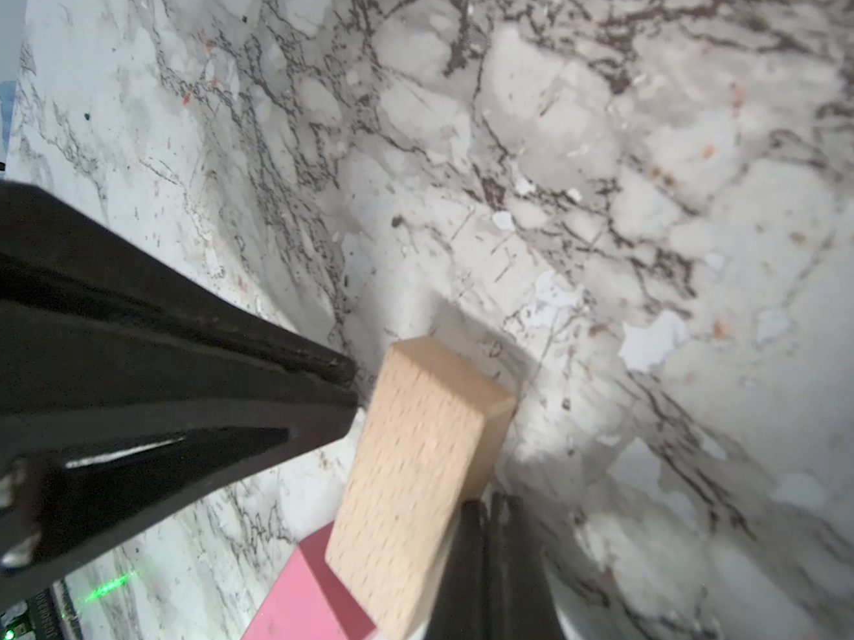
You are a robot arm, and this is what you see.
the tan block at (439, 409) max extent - 5.9 cm
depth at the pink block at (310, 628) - 11.6 cm
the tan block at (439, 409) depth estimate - 9.0 cm
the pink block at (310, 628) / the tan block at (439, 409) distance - 7.6 cm
